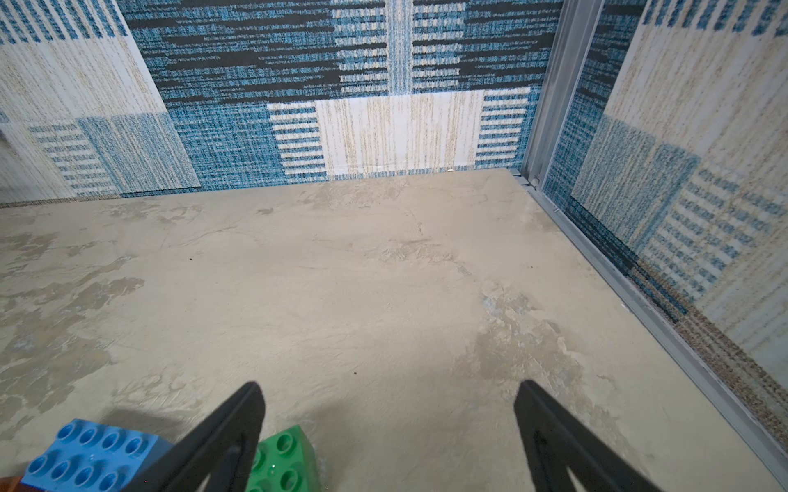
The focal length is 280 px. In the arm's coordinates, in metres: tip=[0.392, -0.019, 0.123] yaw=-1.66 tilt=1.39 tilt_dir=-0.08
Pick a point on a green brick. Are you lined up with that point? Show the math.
Green brick: pixel (283, 465)
Going straight down, the gripper lands: below the image
Error right in the image: about -0.058 m
Error up in the image: about 0.004 m
Image right, in the arm's axes = (cos(yaw), sin(yaw)) = (cos(-1.66), sin(-1.66)) = (-0.089, -0.996)
Image up, in the arm's axes = (-sin(yaw), cos(yaw)) = (0.996, -0.089)
Move = error right * image right + error up * image up = -0.058 * (-0.089, -0.996) + 0.004 * (0.996, -0.089) = (0.009, 0.057) m
Goal = tip + move = (0.392, -0.019) + (0.009, 0.057) = (0.401, 0.038) m
Length of the move = sqrt(0.009^2 + 0.057^2) = 0.058 m
Lined up (within 0.02 m)? 0.058 >= 0.02, so no
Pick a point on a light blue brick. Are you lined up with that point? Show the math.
Light blue brick: pixel (92, 453)
Going straight down, the gripper lands: below the image
Error right in the image: about -0.180 m
Error up in the image: about 0.015 m
Image right, in the arm's axes = (cos(yaw), sin(yaw)) = (cos(-1.66), sin(-1.66)) = (-0.089, -0.996)
Image up, in the arm's axes = (-sin(yaw), cos(yaw)) = (0.996, -0.089)
Move = error right * image right + error up * image up = -0.180 * (-0.089, -0.996) + 0.015 * (0.996, -0.089) = (0.031, 0.178) m
Goal = tip + move = (0.392, -0.019) + (0.031, 0.178) = (0.423, 0.159) m
Length of the move = sqrt(0.031^2 + 0.178^2) = 0.181 m
Lined up (within 0.02 m)? 0.181 >= 0.02, so no
